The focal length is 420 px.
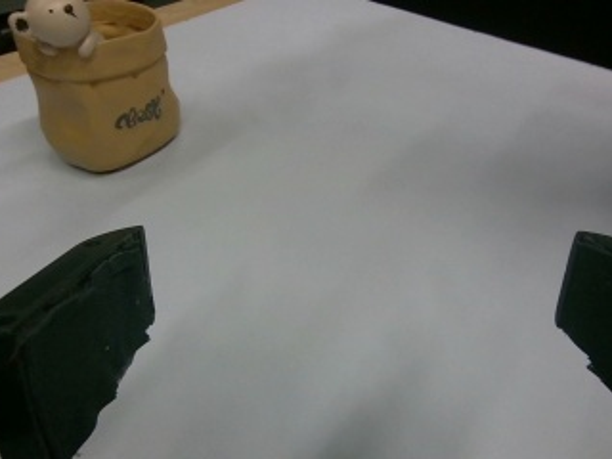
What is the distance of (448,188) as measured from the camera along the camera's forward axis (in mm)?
273

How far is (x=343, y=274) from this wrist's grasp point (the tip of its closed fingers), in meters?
0.11

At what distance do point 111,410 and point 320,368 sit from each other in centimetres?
8.5

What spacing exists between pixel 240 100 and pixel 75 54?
140mm

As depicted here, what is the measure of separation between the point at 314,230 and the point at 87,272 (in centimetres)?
17.2

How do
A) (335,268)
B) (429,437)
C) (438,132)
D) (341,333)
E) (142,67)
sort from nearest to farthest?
1. (429,437)
2. (341,333)
3. (335,268)
4. (142,67)
5. (438,132)

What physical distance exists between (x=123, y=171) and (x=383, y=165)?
0.17m

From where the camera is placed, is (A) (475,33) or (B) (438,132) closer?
(B) (438,132)

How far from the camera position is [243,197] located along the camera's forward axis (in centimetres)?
25.5

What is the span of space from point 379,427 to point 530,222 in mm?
164

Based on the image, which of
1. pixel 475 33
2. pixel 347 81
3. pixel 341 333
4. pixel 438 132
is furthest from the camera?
pixel 475 33

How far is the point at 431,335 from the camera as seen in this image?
0.20 metres

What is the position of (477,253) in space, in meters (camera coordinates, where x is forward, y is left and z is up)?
(0.233, -0.097, -0.014)

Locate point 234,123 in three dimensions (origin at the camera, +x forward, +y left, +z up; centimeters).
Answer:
(31.2, 5.4, 7.9)

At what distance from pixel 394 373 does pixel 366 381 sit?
14 mm

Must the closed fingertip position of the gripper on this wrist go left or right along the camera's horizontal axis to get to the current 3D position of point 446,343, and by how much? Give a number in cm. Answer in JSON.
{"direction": "right", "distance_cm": 5.4}

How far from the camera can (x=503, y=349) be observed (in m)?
0.19

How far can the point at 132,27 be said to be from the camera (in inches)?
10.56

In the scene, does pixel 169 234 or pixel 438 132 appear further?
pixel 438 132

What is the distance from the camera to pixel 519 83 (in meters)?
0.39

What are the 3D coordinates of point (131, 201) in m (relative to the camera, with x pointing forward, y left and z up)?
(0.248, 0.103, 0.016)

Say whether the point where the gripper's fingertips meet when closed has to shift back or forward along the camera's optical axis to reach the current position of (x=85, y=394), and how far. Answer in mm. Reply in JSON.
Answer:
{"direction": "back", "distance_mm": 44}

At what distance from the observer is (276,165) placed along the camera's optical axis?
0.28 metres

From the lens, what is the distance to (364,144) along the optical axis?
0.30 m

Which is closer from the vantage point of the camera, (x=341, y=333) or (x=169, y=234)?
(x=341, y=333)

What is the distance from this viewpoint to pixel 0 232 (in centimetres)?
22.6

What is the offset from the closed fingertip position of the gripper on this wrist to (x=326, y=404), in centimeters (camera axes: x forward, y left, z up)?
(5.7, 0.4, -6.4)
